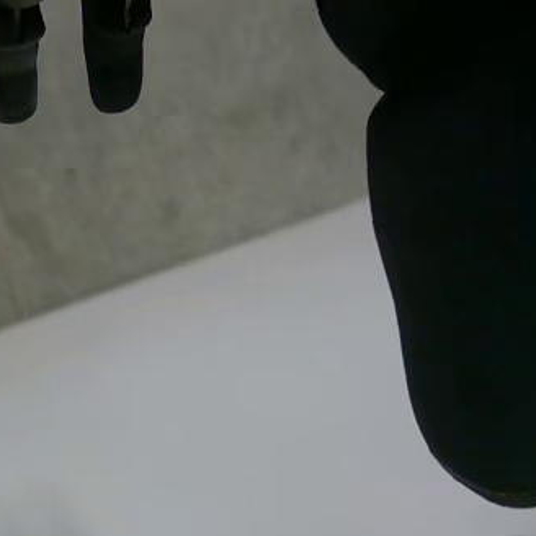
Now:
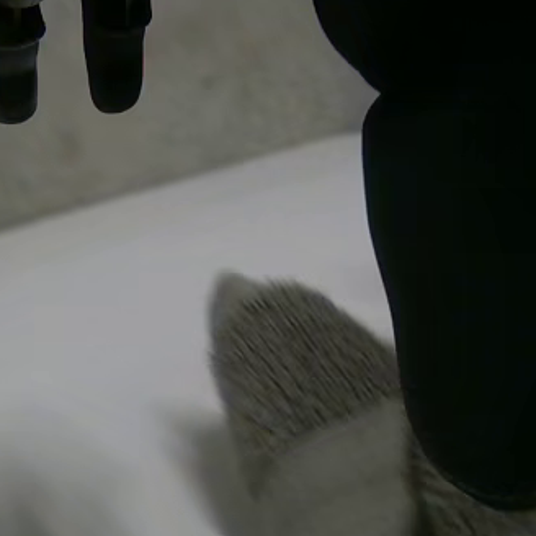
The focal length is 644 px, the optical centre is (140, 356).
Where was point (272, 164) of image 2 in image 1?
[356, 215]
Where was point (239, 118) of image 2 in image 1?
[325, 173]
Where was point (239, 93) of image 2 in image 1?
[324, 151]
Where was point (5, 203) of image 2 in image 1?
[114, 266]
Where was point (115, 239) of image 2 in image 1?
[208, 299]
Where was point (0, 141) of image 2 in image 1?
[110, 214]
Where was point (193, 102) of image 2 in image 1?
[281, 163]
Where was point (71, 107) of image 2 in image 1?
[170, 179]
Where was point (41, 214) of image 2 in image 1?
[145, 273]
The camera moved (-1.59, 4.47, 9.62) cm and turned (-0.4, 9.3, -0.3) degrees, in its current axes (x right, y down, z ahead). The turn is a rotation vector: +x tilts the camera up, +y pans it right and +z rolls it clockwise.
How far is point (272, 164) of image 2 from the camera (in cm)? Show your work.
Match in image 1: (356, 215)
Lens distortion: small
With the camera's turn undone = (356, 215) rotated by (0.4, -9.3, 0.3) degrees = (246, 217)
Parallax in y = 217 − 164 = 53 px
Pixels from centre = 217 − 356 = -139 px
Depth = (focal length × move down − pixels from centre × move ahead) / parallax = (644 × 4.47 − (-139) × 9.62) / 53 = (2878.68 − (-1337.18)) / 53 = 4215.86 / 53 = 79.5 cm
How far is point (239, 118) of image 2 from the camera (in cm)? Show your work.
Match in image 1: (325, 173)
Lens distortion: small
With the camera's turn undone = (325, 173) rotated by (0.4, -9.3, 0.3) degrees = (217, 175)
Parallax in y = 175 − 118 = 57 px
Pixels from centre = 175 − 356 = -181 px
Depth = (focal length × move down − pixels from centre × move ahead) / parallax = (644 × 4.47 − (-181) × 9.62) / 57 = (2878.68 − (-1741.22)) / 57 = 4619.9 / 57 = 81.1 cm
